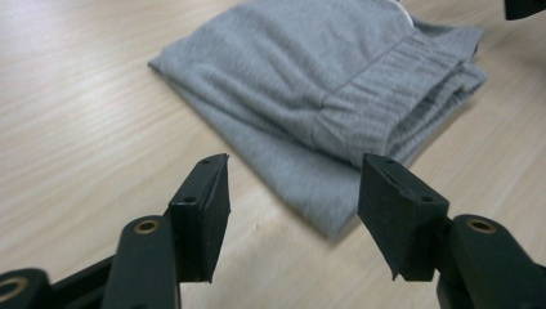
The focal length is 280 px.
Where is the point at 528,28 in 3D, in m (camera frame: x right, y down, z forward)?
(0.294, -0.145, 0.320)

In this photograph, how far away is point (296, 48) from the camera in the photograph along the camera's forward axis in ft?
0.665

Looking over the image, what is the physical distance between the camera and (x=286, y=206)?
16.3 cm

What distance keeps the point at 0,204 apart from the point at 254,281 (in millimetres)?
144

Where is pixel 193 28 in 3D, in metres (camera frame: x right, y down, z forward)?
(-0.076, -0.121, 0.266)

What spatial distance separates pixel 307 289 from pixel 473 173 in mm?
140

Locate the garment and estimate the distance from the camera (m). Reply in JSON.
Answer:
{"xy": [322, 83], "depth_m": 0.184}

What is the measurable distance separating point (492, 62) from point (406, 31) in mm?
126

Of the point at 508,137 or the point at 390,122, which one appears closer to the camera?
the point at 390,122

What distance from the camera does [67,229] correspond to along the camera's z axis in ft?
0.478

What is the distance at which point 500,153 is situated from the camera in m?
0.201

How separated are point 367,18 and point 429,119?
9.5cm

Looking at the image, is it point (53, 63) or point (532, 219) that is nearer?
point (532, 219)

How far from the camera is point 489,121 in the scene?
0.725 ft

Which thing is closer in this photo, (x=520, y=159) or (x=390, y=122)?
(x=390, y=122)

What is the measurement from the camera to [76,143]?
17.8cm

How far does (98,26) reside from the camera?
0.840 feet

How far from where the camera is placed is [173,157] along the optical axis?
0.178 metres
